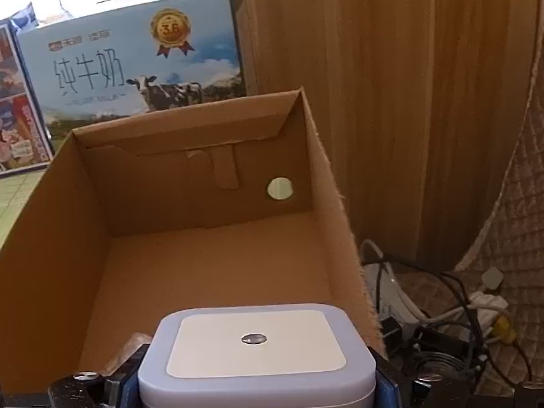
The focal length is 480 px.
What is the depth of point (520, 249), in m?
0.69
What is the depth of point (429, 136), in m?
0.76
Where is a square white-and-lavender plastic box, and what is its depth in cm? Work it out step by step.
Pixel: (238, 385)
Endpoints: (139, 391), (375, 380)
Span in pixels = √((375 - 139)² + (391 - 380)²) = 236 px
True span ≈ 5.4 cm
Depth = focal length × true span / span in pixels = 480 × 5.4 / 236 = 11.0 cm
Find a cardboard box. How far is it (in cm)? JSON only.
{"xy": [161, 49], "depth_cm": 50.7}
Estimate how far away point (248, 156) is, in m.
0.42
